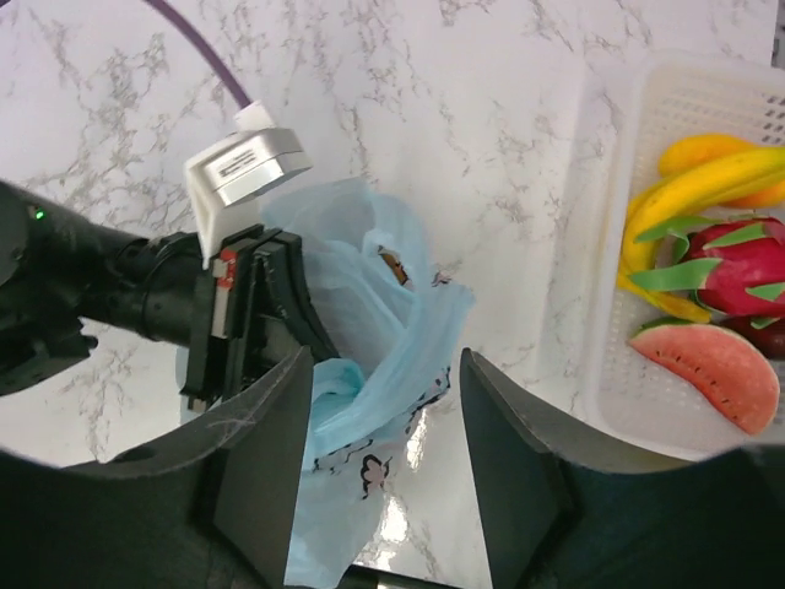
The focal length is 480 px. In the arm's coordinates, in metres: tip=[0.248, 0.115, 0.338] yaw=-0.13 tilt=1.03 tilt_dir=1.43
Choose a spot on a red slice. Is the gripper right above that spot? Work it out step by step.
Red slice: at (709, 356)
Spot straight below the gripper: (382, 366)
Offset right in the image ≈ 0.309 m
Offset up in the image ≈ 0.010 m
Image right, in the arm's axes = (cos(yaw), sin(yaw)) = (cos(-0.13), sin(-0.13)) = (0.992, -0.130)
Image up, in the arm's axes = (-sin(yaw), cos(yaw)) = (0.130, 0.992)
Move = offset right * image right + offset up * image up = 0.309 * (0.992, -0.130) + 0.010 * (0.130, 0.992) = (0.308, -0.030) m
Goal = tip + move = (0.248, 0.115) + (0.308, -0.030) = (0.556, 0.085) m
Length of the move = sqrt(0.308^2 + (-0.030)^2) = 0.309 m
Lined up (within 0.02 m)? 0.309 >= 0.02, so no
